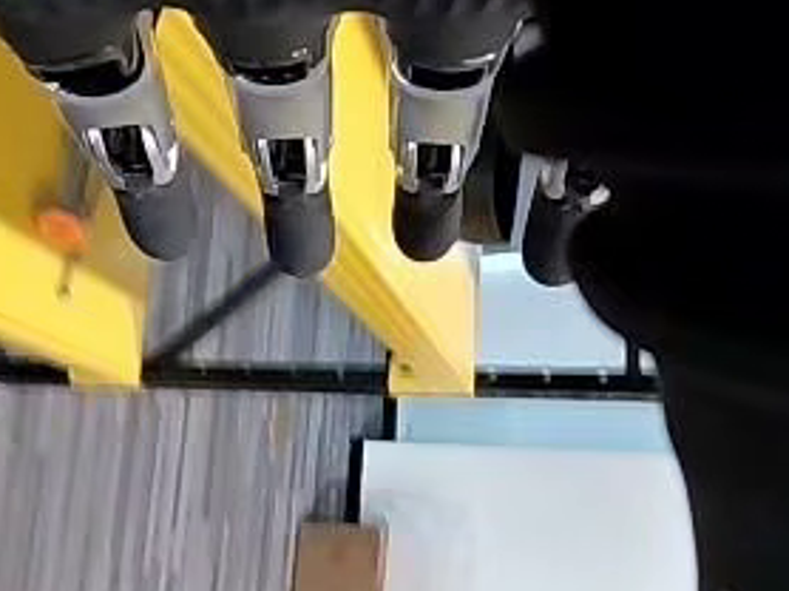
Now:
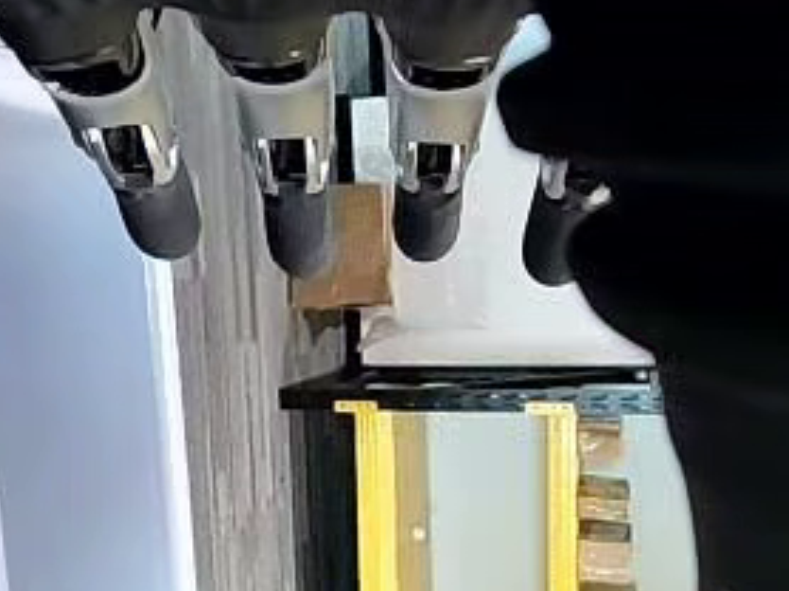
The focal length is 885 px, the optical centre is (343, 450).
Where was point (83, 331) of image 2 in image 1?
out of view
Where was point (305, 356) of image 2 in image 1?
out of view
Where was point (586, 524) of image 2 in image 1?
out of view
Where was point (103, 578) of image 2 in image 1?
out of view
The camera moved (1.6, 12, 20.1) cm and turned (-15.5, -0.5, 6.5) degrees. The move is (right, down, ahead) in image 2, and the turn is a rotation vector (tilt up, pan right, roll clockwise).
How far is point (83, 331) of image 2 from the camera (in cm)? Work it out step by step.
Match in image 1: out of view, so can't triangulate
Depth by eye ~ 32.2 cm
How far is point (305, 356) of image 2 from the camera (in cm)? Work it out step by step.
Match in image 1: out of view, so can't triangulate
Depth by eye ~ 140.0 cm
